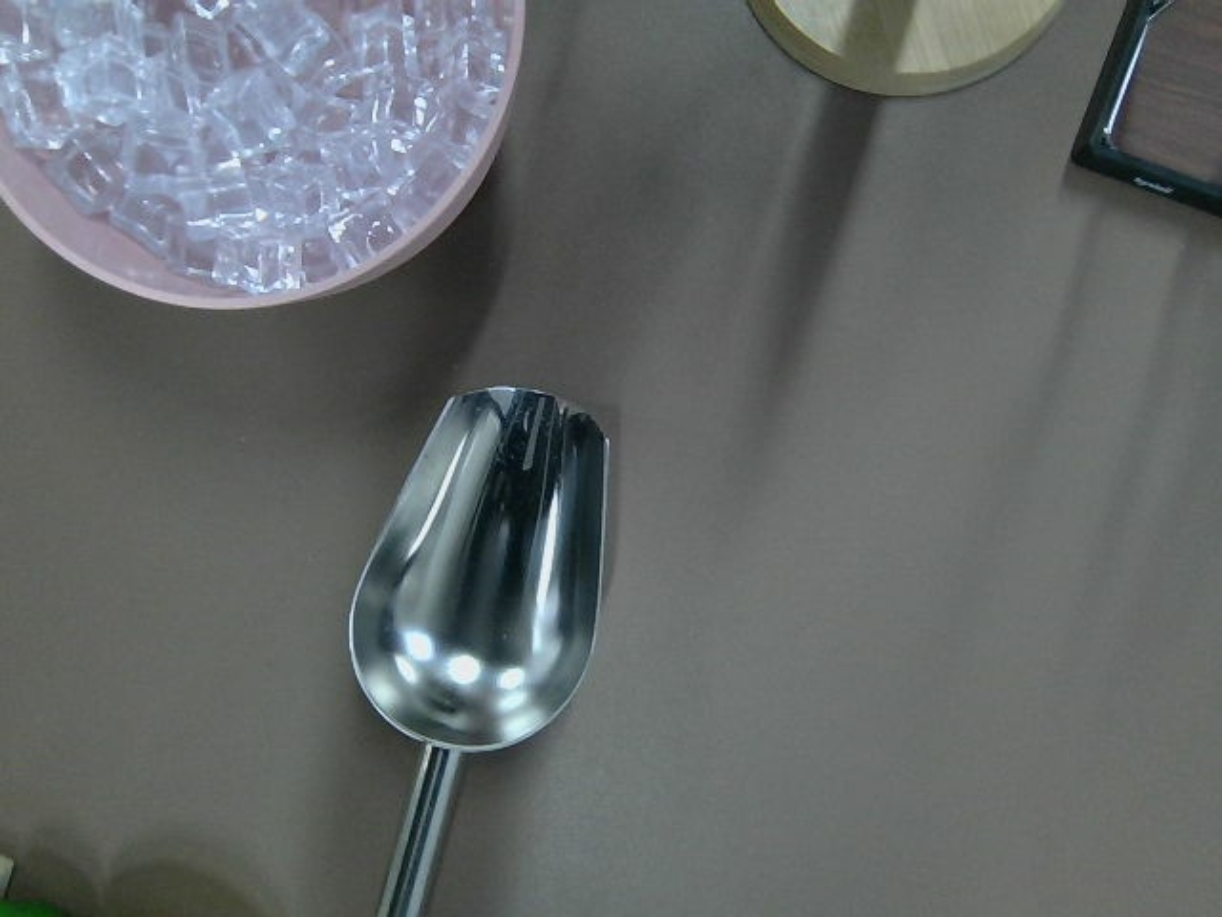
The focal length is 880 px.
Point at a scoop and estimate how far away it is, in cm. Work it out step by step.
Position in the image: (487, 593)
Opposite edges: (350, 634), (583, 675)
Apparent size = sqrt((583 - 350)^2 + (675 - 634)^2) = 237 px
Physical size ≈ 9.5 cm
Distance from the camera = focal length * physical size / apparent size = 880 * 9.5 / 237 = 35.3 cm
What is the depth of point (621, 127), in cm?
38.5
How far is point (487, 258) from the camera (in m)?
0.39
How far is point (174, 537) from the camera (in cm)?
39.7
